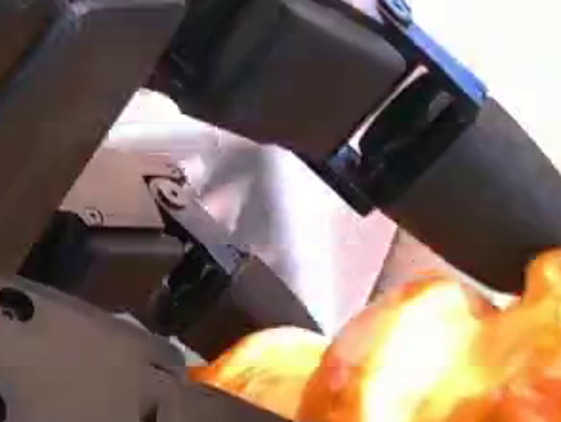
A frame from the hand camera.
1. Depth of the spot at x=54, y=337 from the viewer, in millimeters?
The camera is 69 mm from the spot at x=54, y=337.
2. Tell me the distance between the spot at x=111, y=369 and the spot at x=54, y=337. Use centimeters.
0.7 cm
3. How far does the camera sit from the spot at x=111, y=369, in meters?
Looks like 0.072 m.
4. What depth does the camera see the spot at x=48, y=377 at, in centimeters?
The camera is 6.6 cm from the spot at x=48, y=377.
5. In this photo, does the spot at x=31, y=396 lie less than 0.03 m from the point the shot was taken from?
no
